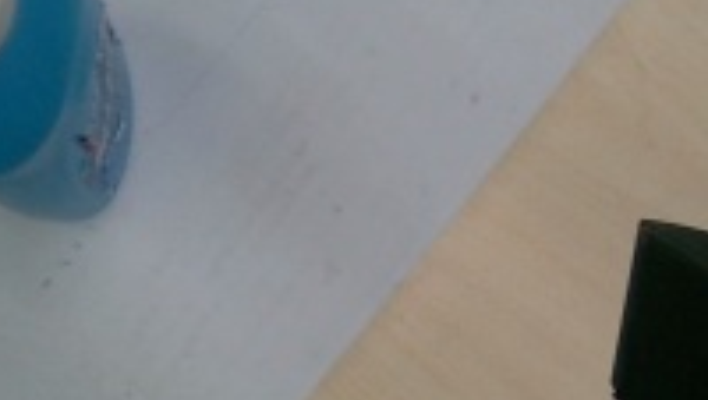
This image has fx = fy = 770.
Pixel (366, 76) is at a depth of thirty-five centimetres.
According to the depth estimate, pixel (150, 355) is thirty-two centimetres from the camera.
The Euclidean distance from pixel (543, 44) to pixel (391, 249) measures twelve centimetres.
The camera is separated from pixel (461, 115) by thirty-six centimetres.
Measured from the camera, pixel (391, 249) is thirty-four centimetres away.
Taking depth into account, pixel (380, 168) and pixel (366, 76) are four centimetres apart.
